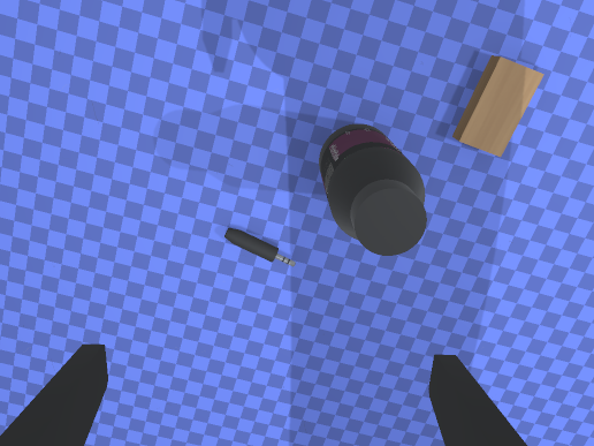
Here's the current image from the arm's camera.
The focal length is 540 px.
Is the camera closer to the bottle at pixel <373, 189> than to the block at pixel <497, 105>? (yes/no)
yes
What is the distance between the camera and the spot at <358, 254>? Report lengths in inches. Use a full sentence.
From the viewpoint of this photo, the spot at <358, 254> is 13.5 in away.
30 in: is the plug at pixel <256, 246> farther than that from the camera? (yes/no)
no
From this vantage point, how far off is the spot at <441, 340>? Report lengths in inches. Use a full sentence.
The estimated depth of the spot at <441, 340> from the camera is 14.5 in.
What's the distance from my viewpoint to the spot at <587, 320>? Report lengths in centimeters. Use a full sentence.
The distance from the camera to the spot at <587, 320> is 36.6 cm.
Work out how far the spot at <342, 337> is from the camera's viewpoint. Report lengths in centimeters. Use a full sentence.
The spot at <342, 337> lies at roughly 36.5 cm from the camera.
